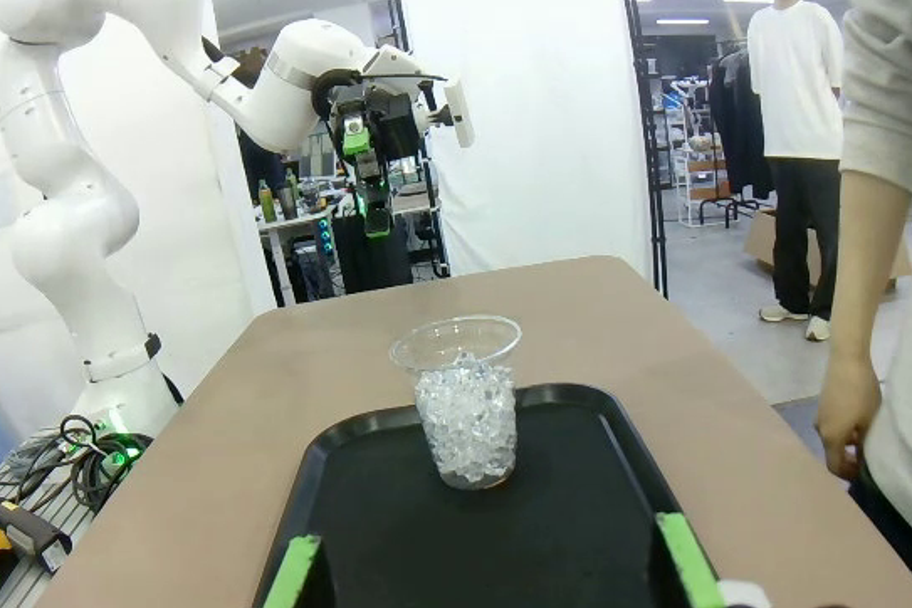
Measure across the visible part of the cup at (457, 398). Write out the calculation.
True size ≈ 12.7 cm
Endpoints: (457, 318), (457, 487)
Size in pixels = 487 - 318 = 169 px
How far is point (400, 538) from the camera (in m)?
0.39
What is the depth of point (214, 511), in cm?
45.6
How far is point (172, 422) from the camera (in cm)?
62.3
